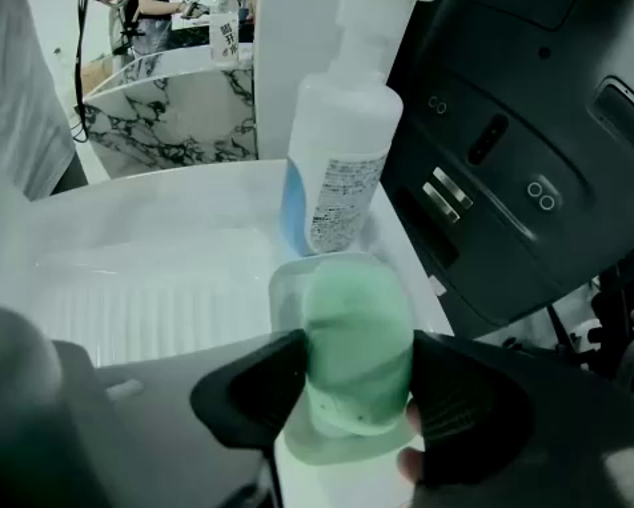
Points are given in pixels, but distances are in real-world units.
[INFO] point-to-point distance the point at x=397, y=319–the point at x=504, y=208: 29.6 cm.
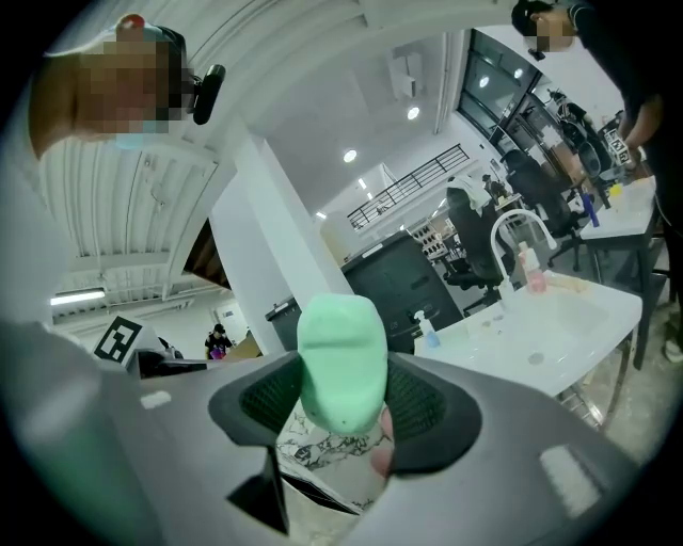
[INFO] point-to-point distance the point at x=473, y=322–the point at x=196, y=272: 348.3 cm.
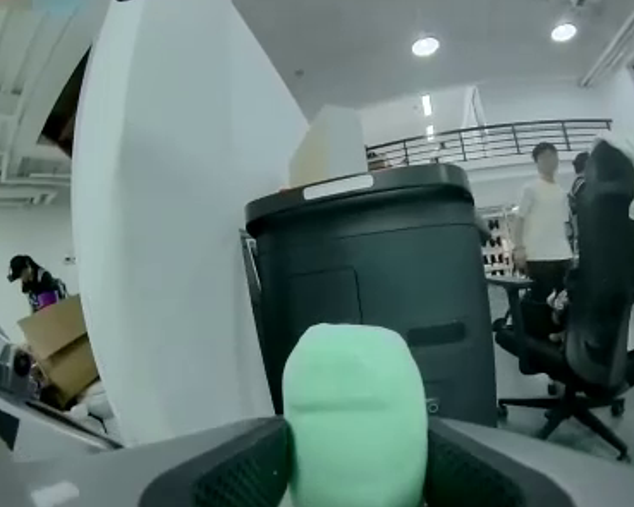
[INFO] point-to-point distance the point at x=444, y=471–the point at x=511, y=165: 595.1 cm.
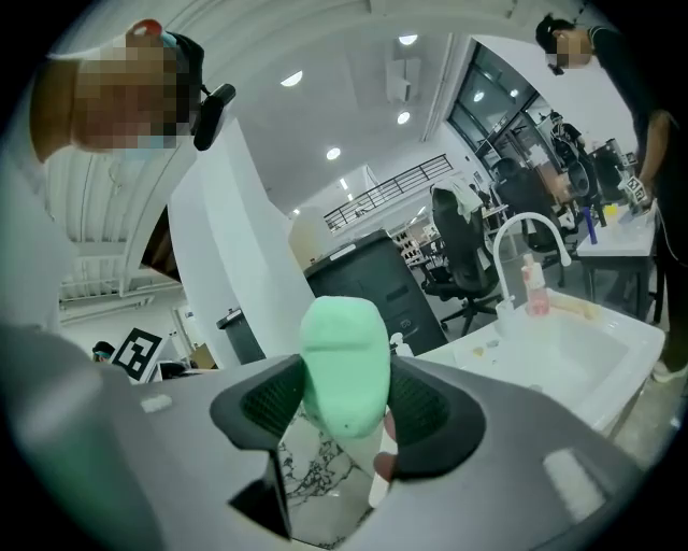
[INFO] point-to-point distance the point at x=412, y=143–the point at x=342, y=202: 366.6 cm.
